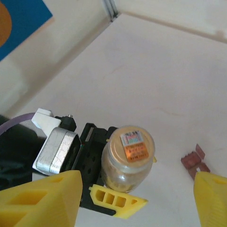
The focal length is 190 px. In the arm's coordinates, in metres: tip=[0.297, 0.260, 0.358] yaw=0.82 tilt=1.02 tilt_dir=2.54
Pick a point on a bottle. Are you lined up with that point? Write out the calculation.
Bottle: pixel (127, 157)
Where the gripper would land if lowered straight down: (175, 212)
Error right in the picture ~ -0.020 m
Error up in the picture ~ 0.027 m
Picture right, in the arm's axes = (cos(yaw), sin(yaw)) = (cos(0.82), sin(0.82)) = (0.682, 0.731)
Picture up, in the arm's axes = (-sin(yaw), cos(yaw)) = (-0.731, 0.682)
Move = error right * picture right + error up * picture up = -0.020 * (0.682, 0.731) + 0.027 * (-0.731, 0.682) = (-0.033, 0.004) m
Target = tip + move = (0.297, 0.260) + (-0.033, 0.004) = (0.264, 0.264) m
Length of the move = sqrt((-0.033)**2 + 0.004**2) = 0.033 m
Lined up (within 0.02 m)? 0.033 >= 0.02, so no
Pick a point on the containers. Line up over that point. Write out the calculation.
Containers: pixel (193, 160)
Where the gripper would land if lowered straight down: (175, 212)
Error right in the picture ~ 0.048 m
Error up in the picture ~ 0.100 m
Picture right, in the arm's axes = (cos(yaw), sin(yaw)) = (cos(0.82), sin(0.82)) = (0.682, 0.731)
Picture up, in the arm's axes = (-sin(yaw), cos(yaw)) = (-0.731, 0.682)
Move = error right * picture right + error up * picture up = 0.048 * (0.682, 0.731) + 0.100 * (-0.731, 0.682) = (-0.040, 0.103) m
Target = tip + move = (0.297, 0.260) + (-0.040, 0.103) = (0.257, 0.363) m
Length of the move = sqrt((-0.040)**2 + 0.103**2) = 0.110 m
Lined up to begin with (within 0.02 m)? 0.110 >= 0.02, so no
